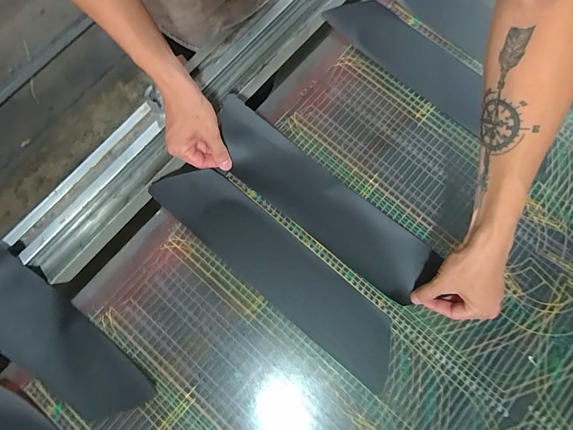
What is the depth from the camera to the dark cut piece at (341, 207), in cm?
48.2
